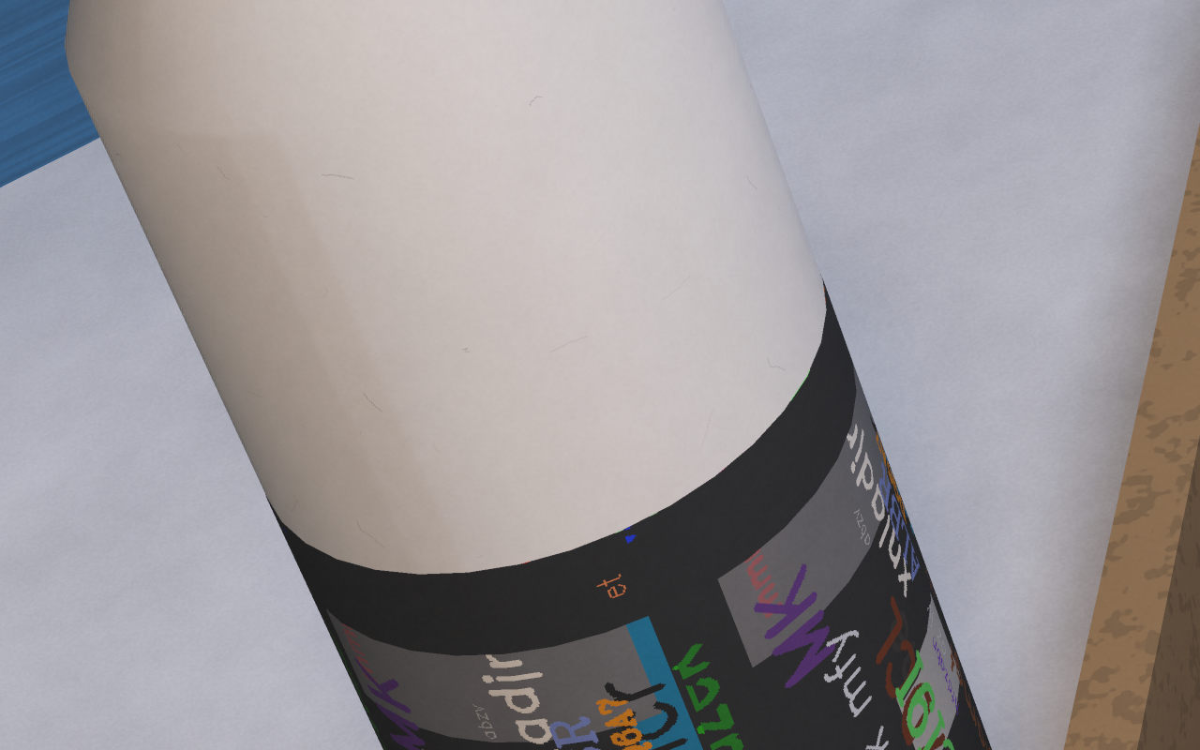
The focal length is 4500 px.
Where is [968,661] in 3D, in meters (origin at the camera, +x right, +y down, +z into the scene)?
(0.068, 0.053, 0.826)

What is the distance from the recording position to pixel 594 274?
0.607 meters

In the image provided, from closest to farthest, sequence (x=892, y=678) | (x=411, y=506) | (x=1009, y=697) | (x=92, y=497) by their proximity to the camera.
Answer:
1. (x=411, y=506)
2. (x=892, y=678)
3. (x=1009, y=697)
4. (x=92, y=497)

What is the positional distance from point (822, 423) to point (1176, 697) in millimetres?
92

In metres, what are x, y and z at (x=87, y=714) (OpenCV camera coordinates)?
(-0.102, 0.068, 0.899)

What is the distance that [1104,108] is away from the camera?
95.5 cm

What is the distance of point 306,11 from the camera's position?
22.98 inches

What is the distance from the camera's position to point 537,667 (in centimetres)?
64.0

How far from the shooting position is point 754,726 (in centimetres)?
65.2

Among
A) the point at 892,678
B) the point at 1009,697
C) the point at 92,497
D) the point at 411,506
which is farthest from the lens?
the point at 92,497

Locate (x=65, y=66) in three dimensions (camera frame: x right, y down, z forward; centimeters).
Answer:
(-12.7, -7.3, 106.9)

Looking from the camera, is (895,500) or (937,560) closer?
(895,500)

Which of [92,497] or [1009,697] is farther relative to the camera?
[92,497]

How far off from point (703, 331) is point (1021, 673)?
21.6 cm

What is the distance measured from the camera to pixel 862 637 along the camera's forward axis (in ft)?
2.168

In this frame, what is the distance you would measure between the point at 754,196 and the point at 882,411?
0.271 meters

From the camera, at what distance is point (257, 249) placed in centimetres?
60.4

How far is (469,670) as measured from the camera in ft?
2.114

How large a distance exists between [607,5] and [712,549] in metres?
0.085

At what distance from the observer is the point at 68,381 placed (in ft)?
3.279

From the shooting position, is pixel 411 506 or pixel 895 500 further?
pixel 895 500

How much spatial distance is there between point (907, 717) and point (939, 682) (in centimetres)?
1.2

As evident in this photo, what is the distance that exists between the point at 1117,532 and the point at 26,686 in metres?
0.279
